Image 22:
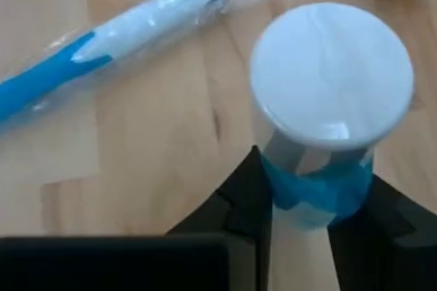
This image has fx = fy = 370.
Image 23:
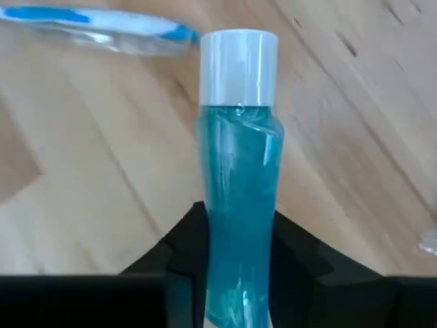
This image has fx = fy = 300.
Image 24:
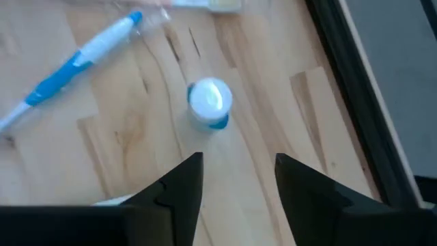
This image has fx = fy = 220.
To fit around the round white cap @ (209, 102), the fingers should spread 2.2 centimeters.
